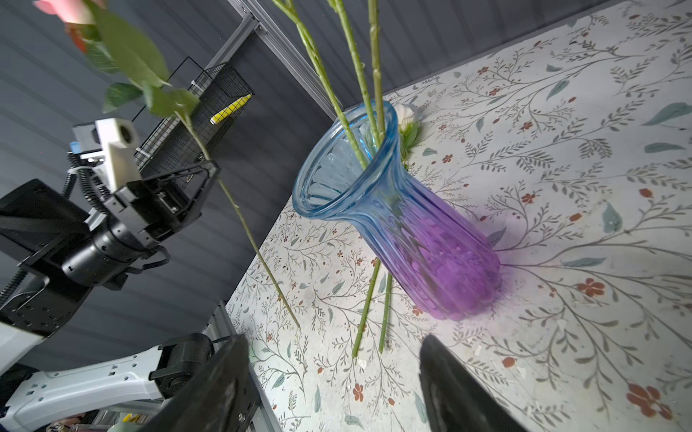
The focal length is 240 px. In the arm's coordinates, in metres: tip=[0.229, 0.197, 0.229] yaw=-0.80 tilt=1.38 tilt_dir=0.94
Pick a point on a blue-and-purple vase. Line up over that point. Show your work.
Blue-and-purple vase: pixel (404, 224)
Going straight down, the gripper lands at: (502, 430)
Error right in the picture: about 0.022 m, ignoring height (the point only appears left of the landing spot because of the viewpoint)
Error up in the picture: about 0.097 m
Picture right, in the arm's axes = (cos(yaw), sin(yaw)) = (cos(-0.80), sin(-0.80)) = (0.697, -0.717)
Picture up, in the arm's axes = (-sin(yaw), cos(yaw)) = (0.717, 0.697)
Move = error right * picture right + error up * picture up = 0.022 * (0.697, -0.717) + 0.097 * (0.717, 0.697) = (0.085, 0.052) m
New position = tip + move = (0.229, 0.197) + (0.085, 0.052) = (0.314, 0.249) m
Length of the move = sqrt(0.085^2 + 0.052^2) = 0.100 m
Lined up already (within 0.02 m)? 0.100 >= 0.02, so no
